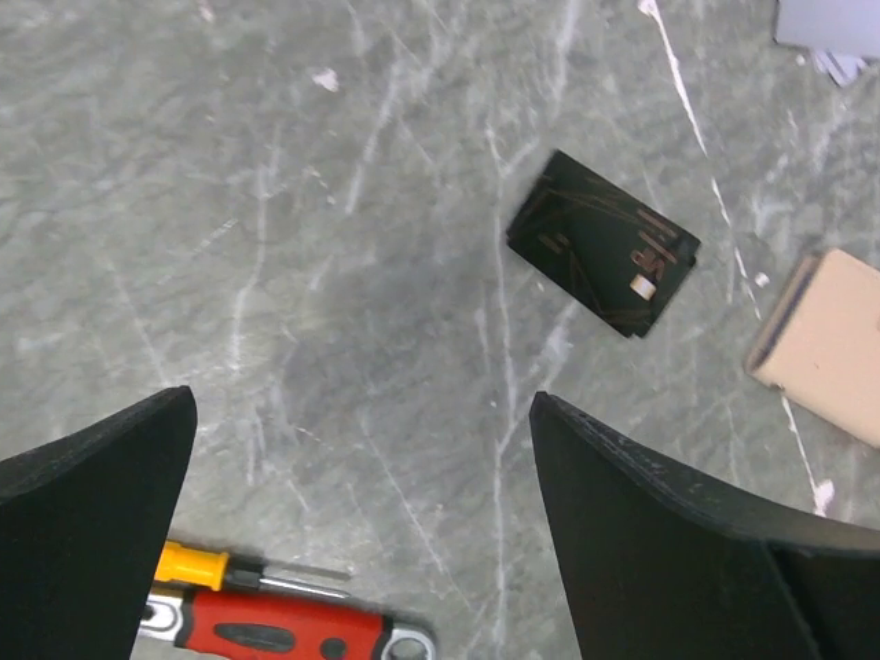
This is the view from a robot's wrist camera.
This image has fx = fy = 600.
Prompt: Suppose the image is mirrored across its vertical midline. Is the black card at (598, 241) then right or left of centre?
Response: Left

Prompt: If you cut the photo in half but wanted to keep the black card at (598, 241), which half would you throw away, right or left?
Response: Left

